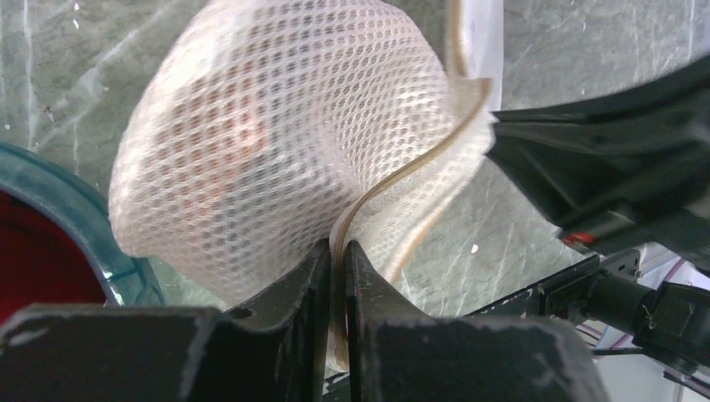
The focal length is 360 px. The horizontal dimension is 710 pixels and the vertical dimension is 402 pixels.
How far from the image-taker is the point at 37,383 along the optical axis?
0.030 meters

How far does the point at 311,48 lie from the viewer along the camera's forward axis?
0.128 meters

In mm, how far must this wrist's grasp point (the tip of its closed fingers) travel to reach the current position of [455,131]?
71

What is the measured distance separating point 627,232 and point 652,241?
1.0 centimetres

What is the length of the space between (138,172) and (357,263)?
0.077m

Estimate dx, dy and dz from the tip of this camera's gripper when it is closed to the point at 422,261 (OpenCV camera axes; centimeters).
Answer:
(7.1, 3.8, 19.3)

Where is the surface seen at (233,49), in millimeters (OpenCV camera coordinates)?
(-39, -49, 116)

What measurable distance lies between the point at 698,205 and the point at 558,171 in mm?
62

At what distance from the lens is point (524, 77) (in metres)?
0.355

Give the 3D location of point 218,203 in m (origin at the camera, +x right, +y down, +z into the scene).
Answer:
(-0.047, 0.000, 0.125)

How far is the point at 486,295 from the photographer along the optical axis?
0.393m

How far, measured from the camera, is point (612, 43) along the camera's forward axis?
1.333 feet

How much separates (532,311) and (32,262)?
0.465 meters

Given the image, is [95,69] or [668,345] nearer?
[95,69]

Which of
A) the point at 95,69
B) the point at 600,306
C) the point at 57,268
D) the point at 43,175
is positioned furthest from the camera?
the point at 600,306

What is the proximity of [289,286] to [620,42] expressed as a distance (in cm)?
50.1

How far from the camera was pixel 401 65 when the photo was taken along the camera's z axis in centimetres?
15.1

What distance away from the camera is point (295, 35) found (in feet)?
0.410

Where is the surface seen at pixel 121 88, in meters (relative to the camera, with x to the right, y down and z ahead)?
(-0.138, -0.068, 0.213)

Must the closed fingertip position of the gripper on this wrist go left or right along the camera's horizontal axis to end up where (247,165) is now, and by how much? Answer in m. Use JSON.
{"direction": "left", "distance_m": 0.030}

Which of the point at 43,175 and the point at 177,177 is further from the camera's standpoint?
the point at 43,175

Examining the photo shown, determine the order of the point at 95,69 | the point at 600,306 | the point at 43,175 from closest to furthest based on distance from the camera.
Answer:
the point at 43,175 → the point at 95,69 → the point at 600,306

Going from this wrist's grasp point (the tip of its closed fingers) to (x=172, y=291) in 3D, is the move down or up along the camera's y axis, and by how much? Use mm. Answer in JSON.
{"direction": "down", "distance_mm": 44}

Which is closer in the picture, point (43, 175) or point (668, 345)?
point (43, 175)

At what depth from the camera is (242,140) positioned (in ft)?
0.400

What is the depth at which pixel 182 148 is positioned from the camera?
0.117 m

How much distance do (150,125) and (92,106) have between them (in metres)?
0.131
